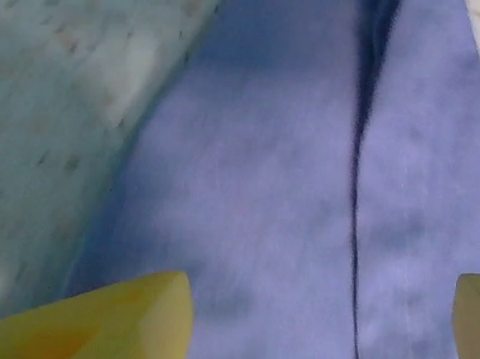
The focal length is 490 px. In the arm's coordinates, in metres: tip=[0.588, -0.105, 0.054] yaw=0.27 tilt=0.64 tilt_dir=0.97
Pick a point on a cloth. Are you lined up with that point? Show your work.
Cloth: at (319, 169)
Where the gripper would land if lowered straight down: (250, 242)
Gap right in the picture ≈ 0.019 m
Gap up in the picture ≈ 0.017 m
Picture right, in the arm's axes = (cos(yaw), sin(yaw)) = (cos(0.27), sin(0.27)) = (0.964, 0.267)
Picture up, in the arm's axes = (-sin(yaw), cos(yaw)) = (-0.267, 0.964)
Move = gap right * picture right + gap up * picture up = 0.019 * (0.964, 0.267) + 0.017 * (-0.267, 0.964) = (0.014, 0.021) m
Goal = tip + move = (0.588, -0.105) + (0.014, 0.021) = (0.602, -0.084) m
Length of the move = sqrt(0.014^2 + 0.021^2) = 0.025 m
Lined up (within 0.02 m)? 0.025 >= 0.02, so no
